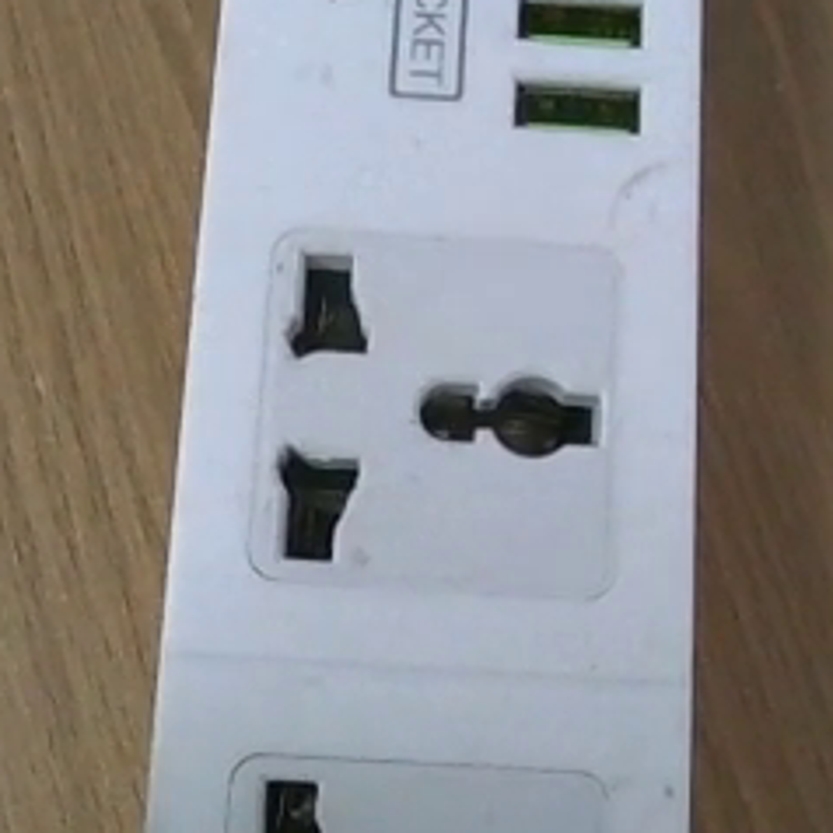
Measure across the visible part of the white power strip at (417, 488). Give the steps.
Physical size ~ 4.8 cm
Edge pixels: (176, 484), (690, 494)
Apparent size = sqrt((690 - 176)**2 + (494 - 484)**2) = 514 px
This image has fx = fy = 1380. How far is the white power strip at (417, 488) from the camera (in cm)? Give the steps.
Depth = focal length * physical size / apparent size = 1380 * 4.8 / 514 = 12.9 cm
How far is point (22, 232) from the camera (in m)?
0.163
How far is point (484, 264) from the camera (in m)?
0.132
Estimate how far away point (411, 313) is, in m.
0.131
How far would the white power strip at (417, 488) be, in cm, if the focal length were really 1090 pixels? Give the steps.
Depth = focal length * physical size / apparent size = 1090 * 4.8 / 514 = 10.2 cm
